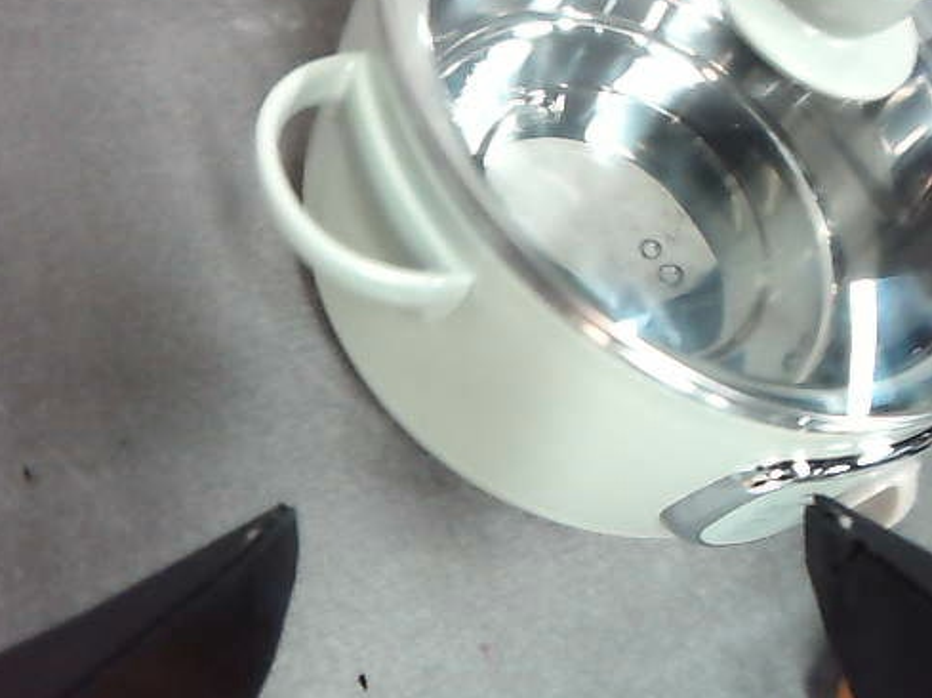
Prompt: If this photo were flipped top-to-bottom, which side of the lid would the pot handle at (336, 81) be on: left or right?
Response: left

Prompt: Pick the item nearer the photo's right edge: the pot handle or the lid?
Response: the lid

